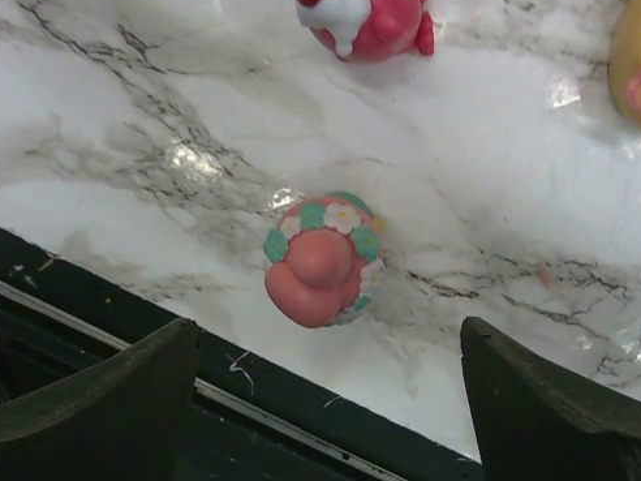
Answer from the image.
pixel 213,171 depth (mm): 216
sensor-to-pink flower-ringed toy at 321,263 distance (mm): 150
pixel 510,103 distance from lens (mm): 190
